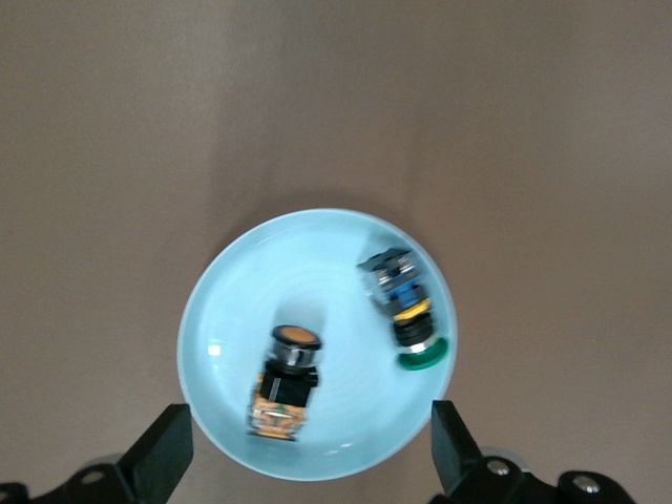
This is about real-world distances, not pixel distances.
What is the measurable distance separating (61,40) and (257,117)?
12.0 cm

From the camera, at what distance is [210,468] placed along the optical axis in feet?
0.92

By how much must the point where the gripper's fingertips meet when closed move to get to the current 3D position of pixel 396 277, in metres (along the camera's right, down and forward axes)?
(0.046, -0.049, 0.089)

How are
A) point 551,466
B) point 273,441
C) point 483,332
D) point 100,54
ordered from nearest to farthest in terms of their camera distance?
point 100,54 → point 273,441 → point 483,332 → point 551,466

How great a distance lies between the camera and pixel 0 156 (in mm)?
238

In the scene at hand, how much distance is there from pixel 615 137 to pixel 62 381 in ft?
1.42

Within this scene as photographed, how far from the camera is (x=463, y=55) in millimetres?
286

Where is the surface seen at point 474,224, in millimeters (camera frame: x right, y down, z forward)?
(99, -24, 300)

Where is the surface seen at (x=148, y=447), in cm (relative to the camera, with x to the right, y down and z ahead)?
(-5.6, 5.6, 11.9)

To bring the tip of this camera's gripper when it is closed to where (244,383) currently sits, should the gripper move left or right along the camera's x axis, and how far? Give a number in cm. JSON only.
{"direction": "left", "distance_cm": 5.4}

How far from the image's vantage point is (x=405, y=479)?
12.19 inches

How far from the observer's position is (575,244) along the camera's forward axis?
0.32m

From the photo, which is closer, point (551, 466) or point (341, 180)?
point (341, 180)

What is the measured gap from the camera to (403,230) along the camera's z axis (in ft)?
0.95

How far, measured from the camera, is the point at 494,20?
288 millimetres

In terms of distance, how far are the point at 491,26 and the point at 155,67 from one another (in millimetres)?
230

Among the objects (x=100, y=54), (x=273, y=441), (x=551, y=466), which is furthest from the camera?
(x=551, y=466)

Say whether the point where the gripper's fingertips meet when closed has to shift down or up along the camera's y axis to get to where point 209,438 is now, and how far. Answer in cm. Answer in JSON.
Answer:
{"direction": "down", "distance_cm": 5.5}

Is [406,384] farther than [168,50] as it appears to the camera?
Yes

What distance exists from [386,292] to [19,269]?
0.738 feet

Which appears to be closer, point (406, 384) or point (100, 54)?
point (100, 54)

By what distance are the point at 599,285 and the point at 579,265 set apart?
0.085 feet

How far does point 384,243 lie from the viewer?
277mm

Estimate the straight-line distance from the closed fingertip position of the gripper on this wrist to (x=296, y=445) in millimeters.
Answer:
142

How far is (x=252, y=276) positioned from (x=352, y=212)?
7.8cm

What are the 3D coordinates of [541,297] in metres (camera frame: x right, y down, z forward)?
(0.158, 0.032, 0.317)

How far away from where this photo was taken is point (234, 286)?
0.876 ft
